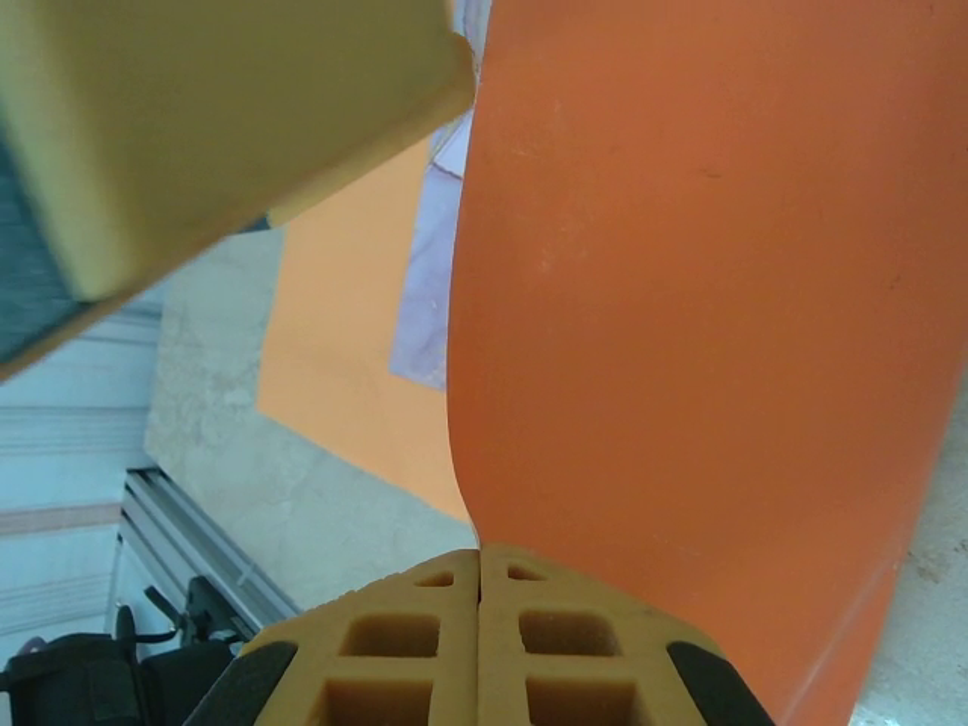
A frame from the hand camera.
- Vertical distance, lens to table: 22 centimeters.
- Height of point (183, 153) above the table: 20 centimeters.
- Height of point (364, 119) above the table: 19 centimeters.
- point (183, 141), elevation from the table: 20 centimeters.
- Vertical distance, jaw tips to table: 15 centimeters.
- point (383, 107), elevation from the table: 19 centimeters.
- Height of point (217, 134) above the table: 20 centimeters.
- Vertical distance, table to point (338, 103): 19 centimeters.
